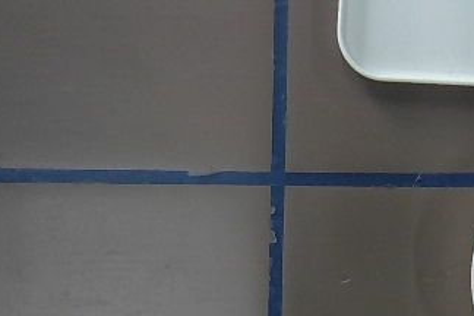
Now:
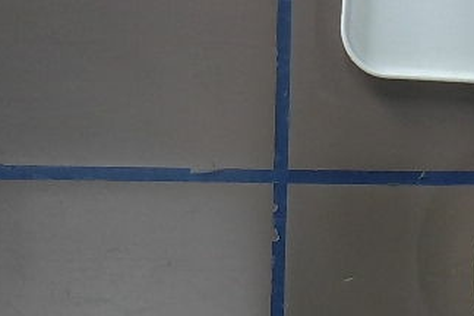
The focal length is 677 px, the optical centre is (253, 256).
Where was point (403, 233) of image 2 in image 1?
[399, 235]
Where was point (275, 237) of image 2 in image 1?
[273, 239]
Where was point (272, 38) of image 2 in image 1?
[269, 42]
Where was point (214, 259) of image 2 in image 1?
[212, 261]
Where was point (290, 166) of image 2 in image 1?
[287, 168]
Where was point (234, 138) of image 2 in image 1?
[232, 141]
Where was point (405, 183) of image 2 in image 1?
[402, 185]
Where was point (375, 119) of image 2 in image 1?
[371, 121]
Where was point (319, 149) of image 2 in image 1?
[316, 152]
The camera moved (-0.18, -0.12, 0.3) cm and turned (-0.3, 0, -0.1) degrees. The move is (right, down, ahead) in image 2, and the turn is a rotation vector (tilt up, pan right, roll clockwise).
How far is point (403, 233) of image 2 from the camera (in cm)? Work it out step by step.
Same point in image 1: (399, 235)
Lens distortion: small
Corrected for the turn = (399, 235) rotated by (0.3, 0, 0.1) degrees = (399, 232)
Parallax in x = 399 - 403 = -4 px, too small to triangulate
Estimated depth ≈ 49.2 cm
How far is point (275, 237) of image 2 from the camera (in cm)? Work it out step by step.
Same point in image 1: (273, 239)
Lens distortion: small
Corrected for the turn = (273, 239) rotated by (0.3, 0, 0.1) degrees = (273, 235)
Parallax in x = 273 - 275 = -2 px, too small to triangulate
Estimated depth ≈ 49.3 cm
